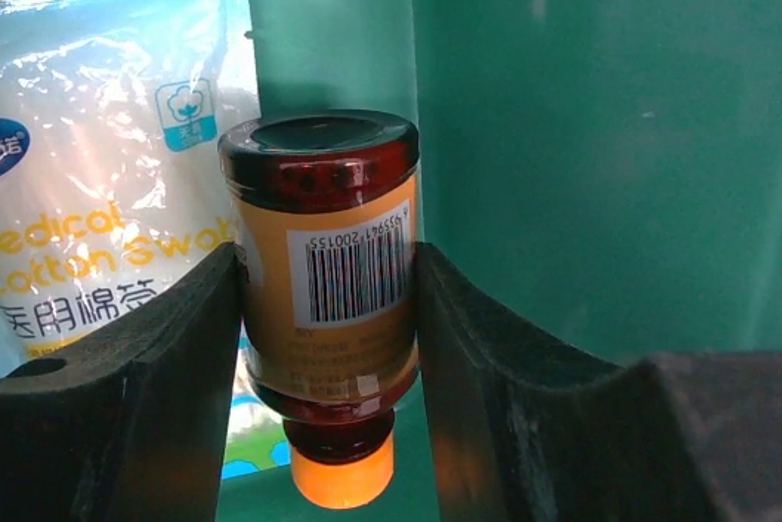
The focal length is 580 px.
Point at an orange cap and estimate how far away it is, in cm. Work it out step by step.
Position in the image: (352, 485)
Edges: (294, 480), (392, 467)
Apparent size = √((392 − 294)² + (480 − 467)²) = 99 px
Physical size ≈ 2.6 cm
Depth = focal length × physical size / apparent size = 580 × 2.6 / 99 = 15.2 cm
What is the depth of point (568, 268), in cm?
13.2
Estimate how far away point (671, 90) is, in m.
0.10
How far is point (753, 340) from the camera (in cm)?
9.2
